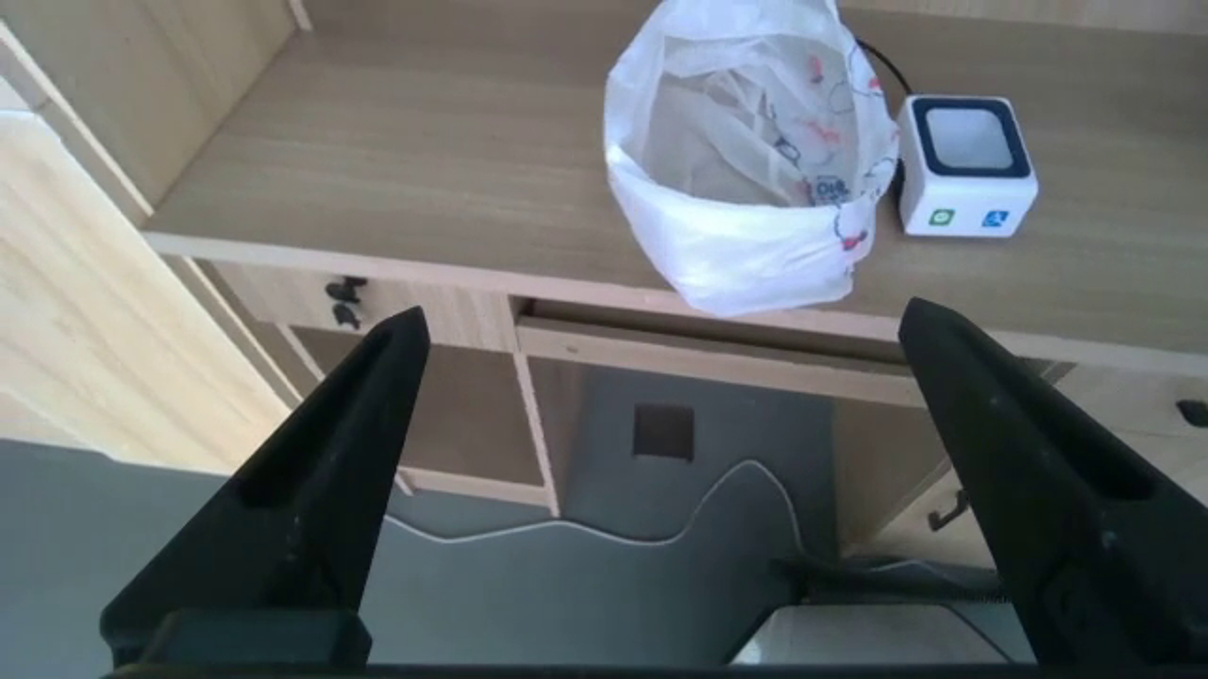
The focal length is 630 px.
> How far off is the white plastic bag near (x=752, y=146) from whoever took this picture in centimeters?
58.1 centimeters.
